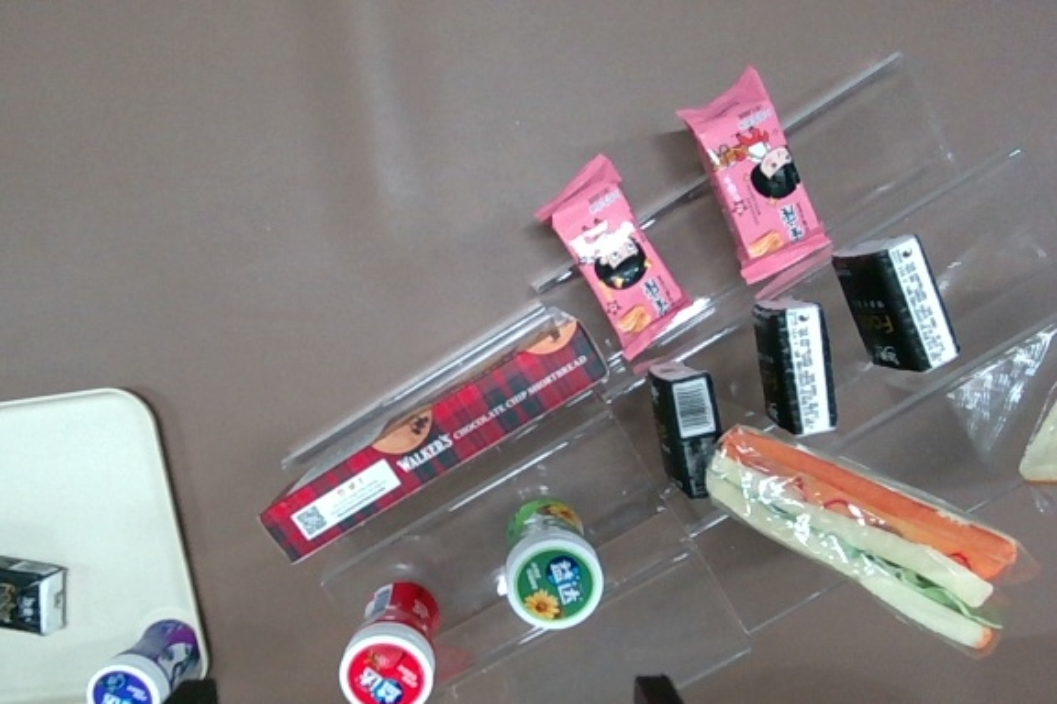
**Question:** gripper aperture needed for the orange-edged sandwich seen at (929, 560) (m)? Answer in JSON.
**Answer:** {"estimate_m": 0.048}

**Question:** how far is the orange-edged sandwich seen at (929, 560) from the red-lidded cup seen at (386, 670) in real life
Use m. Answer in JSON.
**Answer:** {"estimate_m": 0.283}

